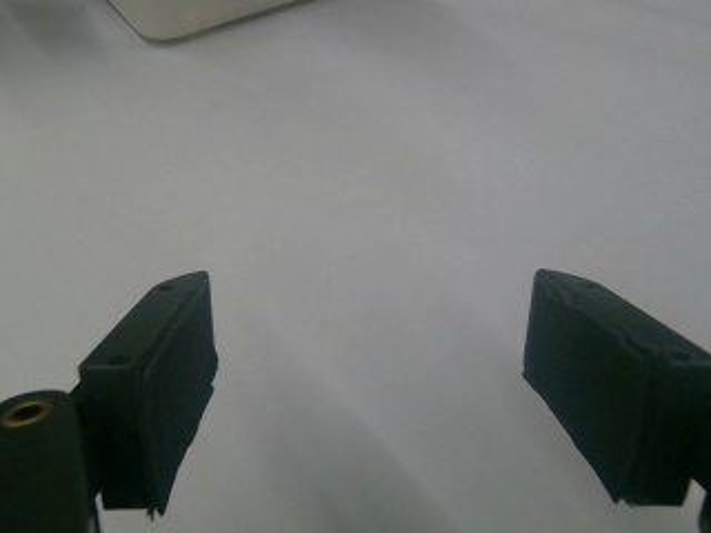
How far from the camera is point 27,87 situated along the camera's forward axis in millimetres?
265

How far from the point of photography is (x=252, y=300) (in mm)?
176

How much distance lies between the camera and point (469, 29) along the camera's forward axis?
0.31 metres

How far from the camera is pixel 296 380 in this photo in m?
0.16

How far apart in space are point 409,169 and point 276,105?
0.279ft

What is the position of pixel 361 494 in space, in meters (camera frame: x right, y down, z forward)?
(0.001, 0.064, 0.136)

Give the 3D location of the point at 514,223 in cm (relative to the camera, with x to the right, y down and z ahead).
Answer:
(6.5, -1.8, 20.1)

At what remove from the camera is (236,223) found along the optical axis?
200 mm

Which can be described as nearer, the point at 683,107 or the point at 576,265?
the point at 576,265

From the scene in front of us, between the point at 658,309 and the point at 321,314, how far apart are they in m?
0.12

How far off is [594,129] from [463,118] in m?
0.06

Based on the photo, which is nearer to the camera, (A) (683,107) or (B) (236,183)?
(B) (236,183)

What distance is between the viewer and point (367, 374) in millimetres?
159

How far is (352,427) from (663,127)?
21.3 cm

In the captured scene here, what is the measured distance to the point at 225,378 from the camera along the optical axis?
15.7 cm

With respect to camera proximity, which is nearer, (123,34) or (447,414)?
(447,414)

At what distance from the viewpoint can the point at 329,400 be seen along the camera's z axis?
153mm
